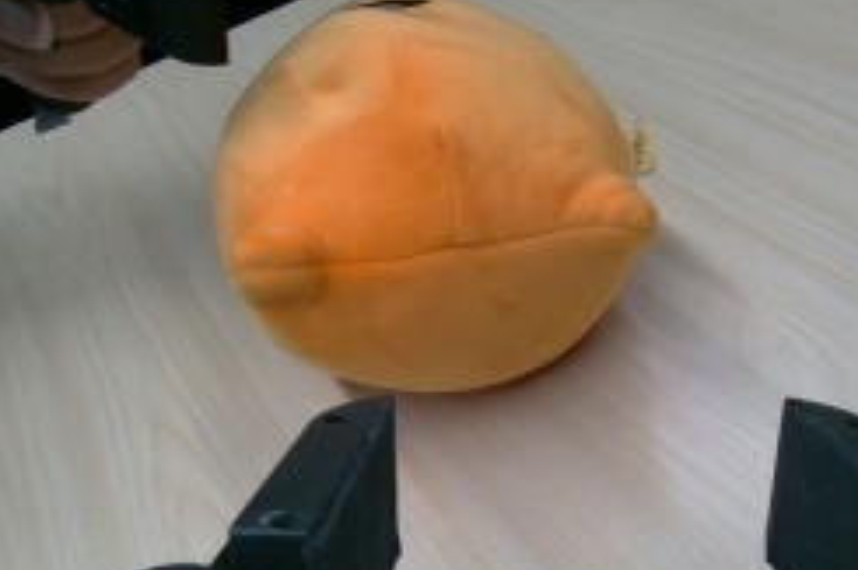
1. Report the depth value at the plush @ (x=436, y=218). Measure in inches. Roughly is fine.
7in
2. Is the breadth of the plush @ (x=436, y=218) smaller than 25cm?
yes
